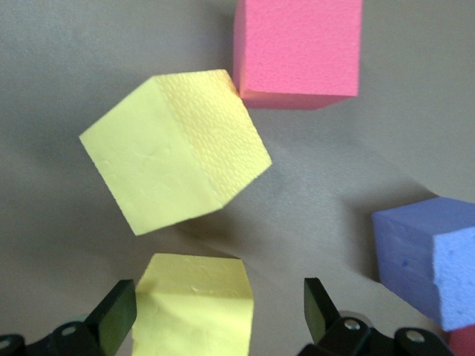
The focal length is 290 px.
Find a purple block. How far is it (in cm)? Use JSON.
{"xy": [424, 237], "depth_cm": 16.4}
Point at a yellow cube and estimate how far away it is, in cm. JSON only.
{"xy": [179, 147], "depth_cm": 11.9}
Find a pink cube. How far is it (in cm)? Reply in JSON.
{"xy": [297, 46], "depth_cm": 14.3}
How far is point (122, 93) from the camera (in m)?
0.191
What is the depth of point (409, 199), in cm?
22.0
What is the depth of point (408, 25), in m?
0.209
